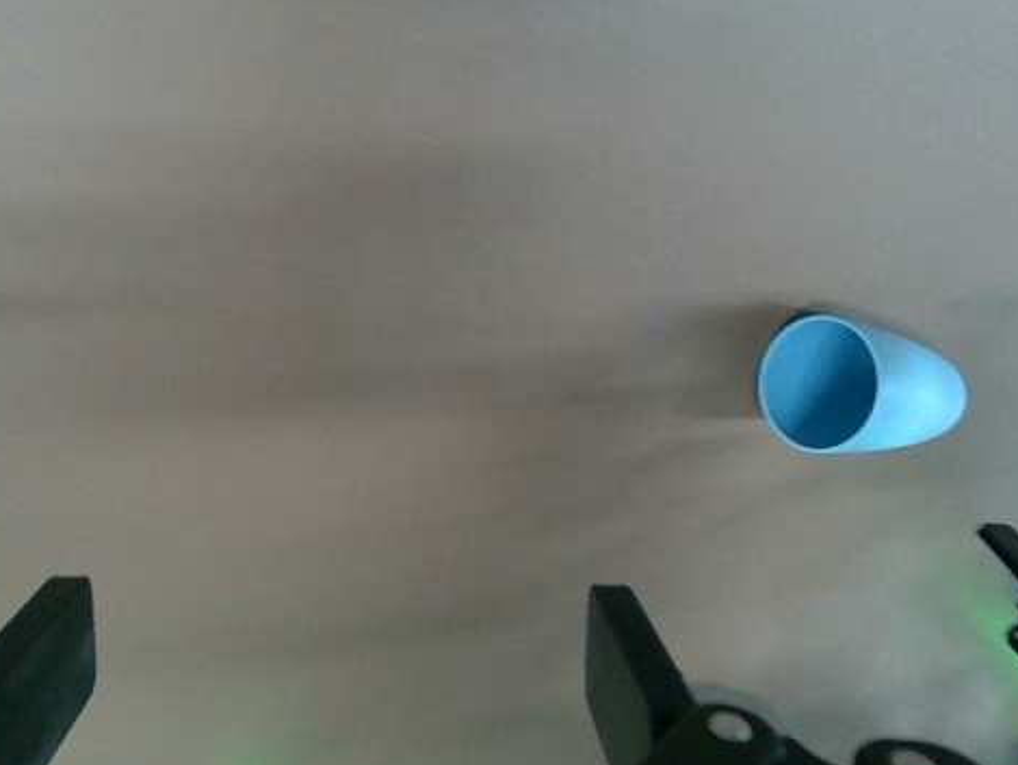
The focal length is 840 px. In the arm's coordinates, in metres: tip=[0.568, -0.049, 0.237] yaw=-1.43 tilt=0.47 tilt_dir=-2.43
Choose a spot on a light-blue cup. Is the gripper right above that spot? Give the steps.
Light-blue cup: at (847, 386)
Spot straight below the gripper: (220, 212)
Error right in the picture ≈ 0.350 m
Error up in the picture ≈ -0.144 m
Picture right, in the arm's axes = (cos(yaw), sin(yaw)) = (cos(-1.43), sin(-1.43)) = (0.140, -0.990)
Picture up, in the arm's axes = (-sin(yaw), cos(yaw)) = (0.990, 0.140)
Move = error right × picture right + error up × picture up = 0.350 × (0.140, -0.990) + (-0.144) × (0.990, 0.140) = (-0.094, -0.367) m
Goal = tip + move = (0.568, -0.049) + (-0.094, -0.367) = (0.474, -0.416) m
Distance to move = √((-0.094)² + (-0.367)²) = 0.379 m
Lined up (within 0.02 m)? 0.379 ≥ 0.02, so no
